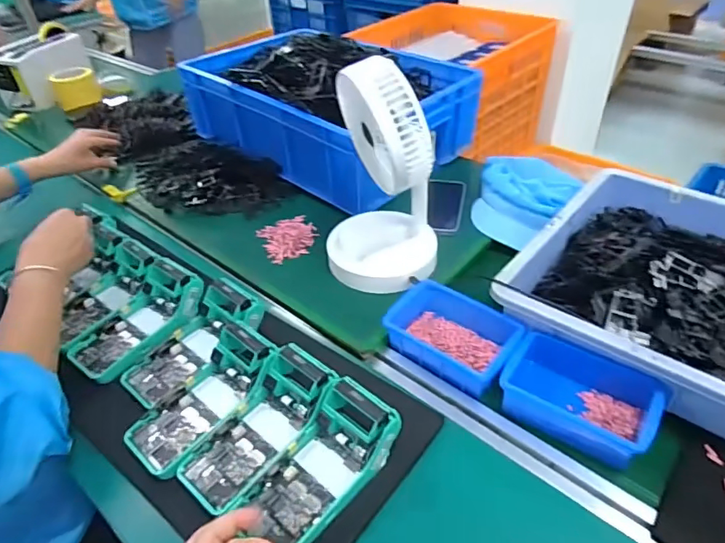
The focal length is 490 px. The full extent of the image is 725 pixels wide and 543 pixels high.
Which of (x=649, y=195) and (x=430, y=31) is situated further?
(x=430, y=31)

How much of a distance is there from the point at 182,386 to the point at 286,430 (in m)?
0.134

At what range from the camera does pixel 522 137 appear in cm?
162.1

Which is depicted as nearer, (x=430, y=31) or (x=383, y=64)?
(x=383, y=64)

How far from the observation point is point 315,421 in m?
0.499

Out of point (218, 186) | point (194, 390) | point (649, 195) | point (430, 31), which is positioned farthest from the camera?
point (430, 31)

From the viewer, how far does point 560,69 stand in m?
1.534

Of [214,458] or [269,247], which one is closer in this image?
[214,458]

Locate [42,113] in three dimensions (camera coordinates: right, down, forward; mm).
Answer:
(-749, -370, 1153)

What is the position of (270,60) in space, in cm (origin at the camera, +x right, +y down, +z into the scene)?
(-15.9, -36.6, 85.5)

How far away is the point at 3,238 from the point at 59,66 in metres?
0.613

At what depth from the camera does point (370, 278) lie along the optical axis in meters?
0.677

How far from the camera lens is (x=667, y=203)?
2.391ft

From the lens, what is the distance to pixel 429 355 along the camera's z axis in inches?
23.22

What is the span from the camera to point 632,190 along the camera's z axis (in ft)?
2.473

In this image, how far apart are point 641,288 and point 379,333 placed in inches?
12.56

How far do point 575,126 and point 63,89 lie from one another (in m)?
1.902

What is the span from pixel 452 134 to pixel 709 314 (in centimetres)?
50.1

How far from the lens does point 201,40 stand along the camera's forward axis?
2230mm

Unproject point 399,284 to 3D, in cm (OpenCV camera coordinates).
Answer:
(5.0, 1.7, 66.5)

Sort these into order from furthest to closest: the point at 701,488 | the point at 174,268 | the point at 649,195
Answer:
the point at 649,195 > the point at 174,268 > the point at 701,488

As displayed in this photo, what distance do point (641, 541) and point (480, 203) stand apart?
0.502m

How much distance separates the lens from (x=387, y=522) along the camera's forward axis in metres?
0.465
